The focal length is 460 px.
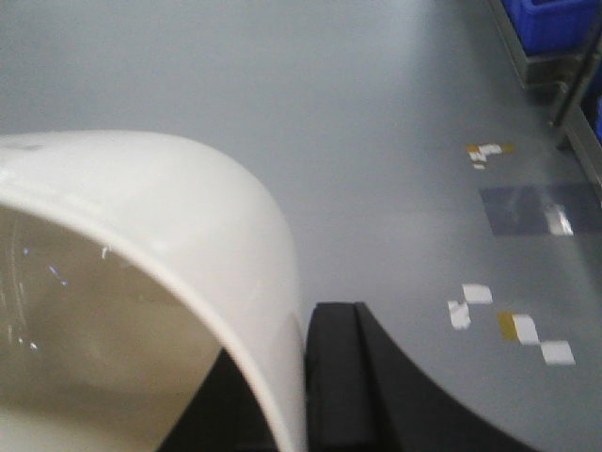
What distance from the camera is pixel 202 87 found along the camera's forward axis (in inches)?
71.68

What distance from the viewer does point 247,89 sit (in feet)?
5.85

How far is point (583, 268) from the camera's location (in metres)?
1.19

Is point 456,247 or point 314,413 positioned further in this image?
point 456,247

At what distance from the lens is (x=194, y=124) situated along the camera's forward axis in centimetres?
169.2

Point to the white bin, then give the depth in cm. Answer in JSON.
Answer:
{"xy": [141, 244], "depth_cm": 8.9}

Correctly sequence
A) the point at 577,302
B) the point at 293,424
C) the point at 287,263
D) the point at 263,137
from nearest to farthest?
the point at 293,424, the point at 287,263, the point at 577,302, the point at 263,137

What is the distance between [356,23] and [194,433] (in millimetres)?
2099

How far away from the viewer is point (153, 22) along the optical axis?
213.7cm

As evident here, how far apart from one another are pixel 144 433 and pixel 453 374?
104.5cm

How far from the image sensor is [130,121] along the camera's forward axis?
173.5 cm

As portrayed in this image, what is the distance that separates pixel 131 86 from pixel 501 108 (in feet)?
4.57

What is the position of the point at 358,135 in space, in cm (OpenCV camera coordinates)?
(20.3, -25.9, 158.6)

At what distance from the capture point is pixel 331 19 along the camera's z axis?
6.623ft

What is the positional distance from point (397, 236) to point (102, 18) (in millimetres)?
1779

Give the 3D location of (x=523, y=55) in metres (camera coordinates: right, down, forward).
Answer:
(0.729, -0.508, 1.525)

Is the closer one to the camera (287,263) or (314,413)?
(314,413)

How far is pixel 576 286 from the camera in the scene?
115.7 cm
